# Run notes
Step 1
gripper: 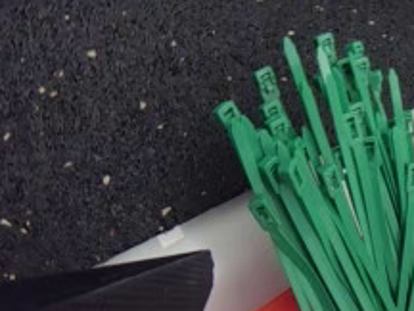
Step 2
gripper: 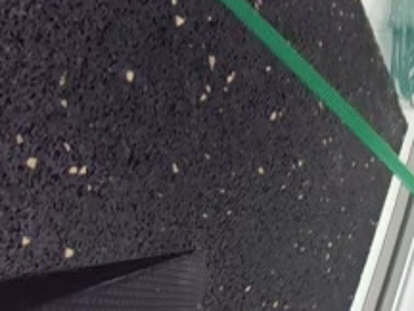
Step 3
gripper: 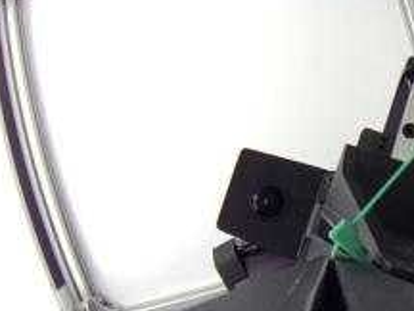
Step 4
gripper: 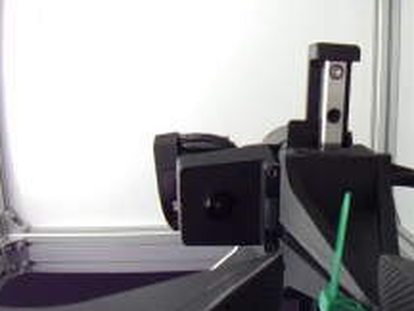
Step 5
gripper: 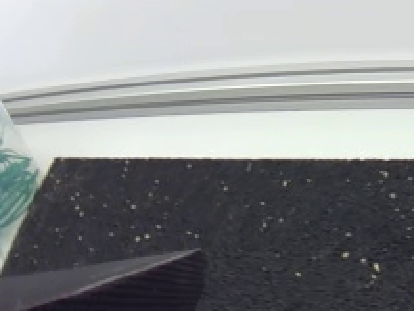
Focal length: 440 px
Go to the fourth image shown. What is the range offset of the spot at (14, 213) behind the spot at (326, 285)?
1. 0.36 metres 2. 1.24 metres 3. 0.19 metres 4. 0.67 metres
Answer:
4. 0.67 metres
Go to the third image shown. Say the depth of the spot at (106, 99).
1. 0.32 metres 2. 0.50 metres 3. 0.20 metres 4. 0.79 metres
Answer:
4. 0.79 metres
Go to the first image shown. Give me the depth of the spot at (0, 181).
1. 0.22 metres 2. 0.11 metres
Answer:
1. 0.22 metres
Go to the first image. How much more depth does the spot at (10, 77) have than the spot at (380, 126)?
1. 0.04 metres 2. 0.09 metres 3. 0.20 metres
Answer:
1. 0.04 metres
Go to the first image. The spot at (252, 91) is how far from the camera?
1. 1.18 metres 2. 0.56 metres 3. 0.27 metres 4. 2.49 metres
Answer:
3. 0.27 metres
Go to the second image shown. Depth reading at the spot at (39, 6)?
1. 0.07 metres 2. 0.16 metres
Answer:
2. 0.16 metres
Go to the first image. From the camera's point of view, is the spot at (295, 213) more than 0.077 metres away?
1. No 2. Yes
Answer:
2. Yes
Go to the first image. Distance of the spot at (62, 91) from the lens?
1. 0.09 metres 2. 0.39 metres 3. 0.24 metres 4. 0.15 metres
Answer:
3. 0.24 metres
